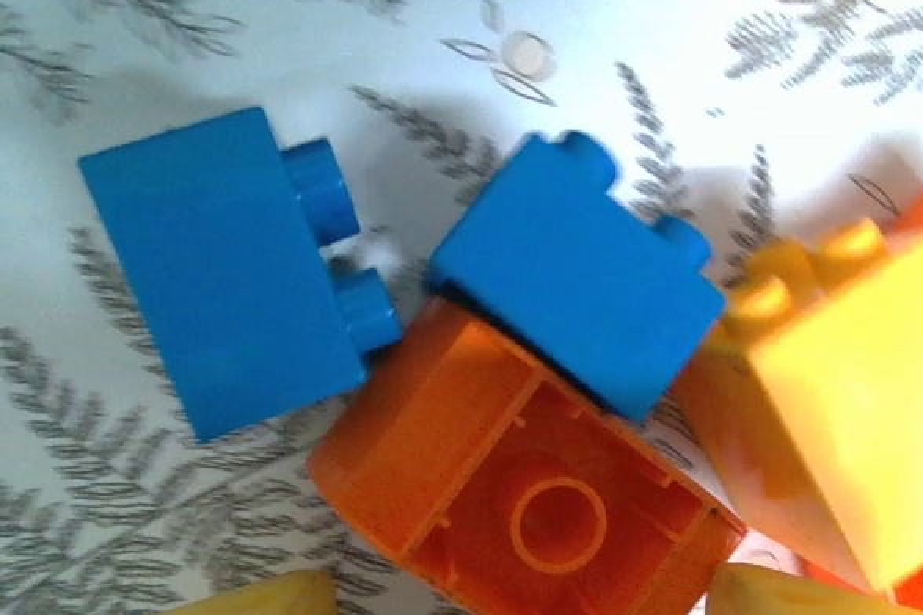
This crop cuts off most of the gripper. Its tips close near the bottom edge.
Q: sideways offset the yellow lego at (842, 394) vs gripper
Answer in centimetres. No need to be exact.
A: The lateral move that lines the hand up with the yellow lego at (842, 394) is 4 centimetres right.
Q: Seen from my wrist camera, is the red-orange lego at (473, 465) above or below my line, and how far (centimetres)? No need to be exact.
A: Viewed through the wrist-mounted camera, the red-orange lego at (473, 465) is displaced vertically from the gripper's boresight by 3 centimetres up.
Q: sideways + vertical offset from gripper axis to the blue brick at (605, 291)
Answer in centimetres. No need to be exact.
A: You point straight at the blue brick at (605, 291) after moving 1 centimetre right and 5 centimetres up.
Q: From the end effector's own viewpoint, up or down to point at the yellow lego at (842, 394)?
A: To aim directly at the yellow lego at (842, 394), the end effector must shift, in its own camera frame, up.
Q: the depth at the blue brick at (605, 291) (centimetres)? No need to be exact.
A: Looking through the camera, the blue brick at (605, 291) is about 7 centimetres away.
